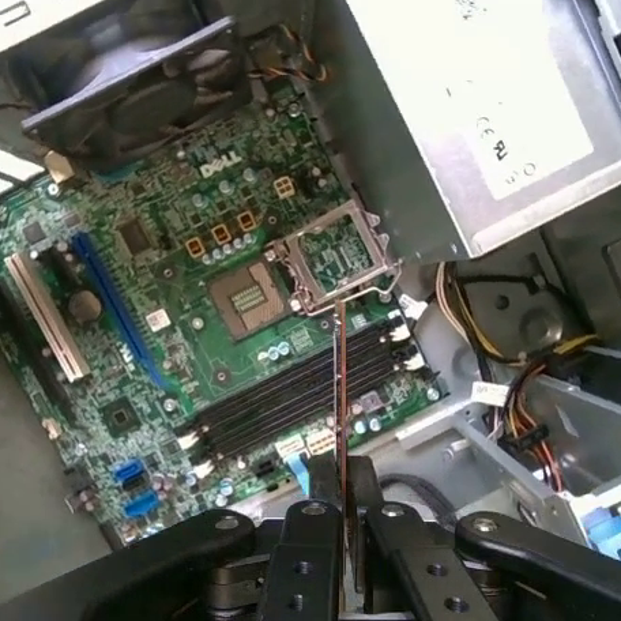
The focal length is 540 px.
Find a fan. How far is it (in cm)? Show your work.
Pixel: (125, 78)
Opposite edges: (23, 129), (234, 25)
Span in pixels = sqrt((234 - 23)**2 + (129 - 25)**2) = 235 px
True span ~ 8.7 cm
Distance from the camera = focal length * true span / span in pixels = 540 * 8.7 / 235 = 20.0 cm
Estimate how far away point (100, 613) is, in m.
0.081
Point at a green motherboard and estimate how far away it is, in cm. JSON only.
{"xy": [185, 341], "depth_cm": 34.9}
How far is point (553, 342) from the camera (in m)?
0.365
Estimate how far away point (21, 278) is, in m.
0.327
